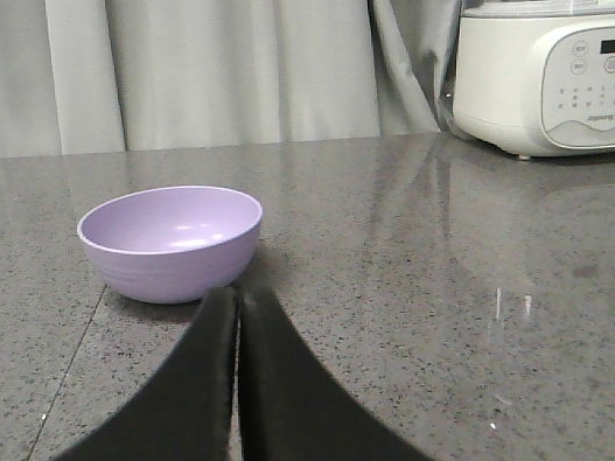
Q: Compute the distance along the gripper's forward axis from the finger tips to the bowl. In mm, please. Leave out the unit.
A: 325
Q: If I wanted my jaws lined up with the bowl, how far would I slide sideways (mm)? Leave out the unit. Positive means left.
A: 80
